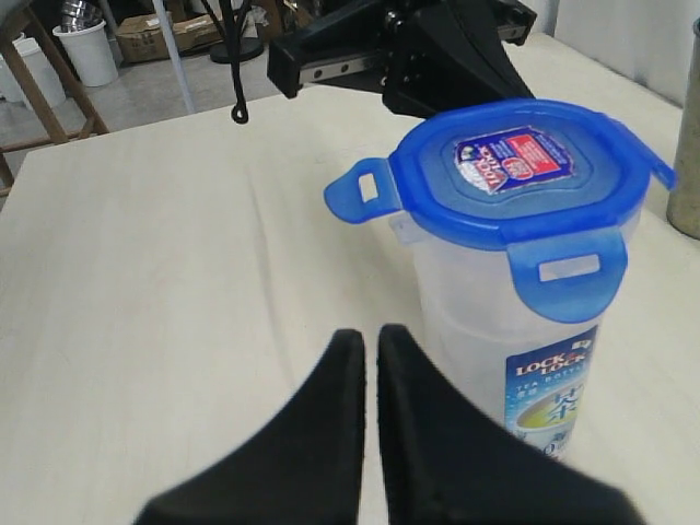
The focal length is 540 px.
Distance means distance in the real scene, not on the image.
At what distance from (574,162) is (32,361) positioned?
390mm

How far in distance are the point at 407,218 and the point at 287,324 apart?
0.24m

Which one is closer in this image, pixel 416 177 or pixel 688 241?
pixel 416 177

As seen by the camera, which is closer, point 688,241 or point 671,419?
point 671,419

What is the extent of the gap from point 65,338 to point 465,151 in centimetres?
35.1

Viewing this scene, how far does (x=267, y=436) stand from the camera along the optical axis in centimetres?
7.3

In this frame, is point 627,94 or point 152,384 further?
point 627,94

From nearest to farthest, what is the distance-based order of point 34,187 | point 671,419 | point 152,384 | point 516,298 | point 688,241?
point 516,298 → point 671,419 → point 152,384 → point 688,241 → point 34,187

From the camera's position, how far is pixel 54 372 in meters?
0.39

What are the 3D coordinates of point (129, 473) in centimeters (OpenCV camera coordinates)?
(-12.9, 13.8, 32.0)

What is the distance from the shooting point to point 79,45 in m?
2.48

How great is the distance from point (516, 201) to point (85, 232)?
0.46 m

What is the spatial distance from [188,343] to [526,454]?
0.36 meters

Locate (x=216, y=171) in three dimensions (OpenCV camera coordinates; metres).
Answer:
(-0.145, -0.073, 0.589)

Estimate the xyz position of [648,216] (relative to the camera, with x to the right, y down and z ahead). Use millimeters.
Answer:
(256, -19, 466)

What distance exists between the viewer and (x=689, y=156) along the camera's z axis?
1.303ft

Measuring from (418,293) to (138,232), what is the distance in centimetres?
27.3

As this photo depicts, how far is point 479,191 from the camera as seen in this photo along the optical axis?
0.18m

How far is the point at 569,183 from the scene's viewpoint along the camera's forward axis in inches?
6.98

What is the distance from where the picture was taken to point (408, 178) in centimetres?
19.1

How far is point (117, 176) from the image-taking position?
597 millimetres

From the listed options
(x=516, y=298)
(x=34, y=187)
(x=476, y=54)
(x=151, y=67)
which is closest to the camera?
(x=516, y=298)

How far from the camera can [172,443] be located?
0.33 m
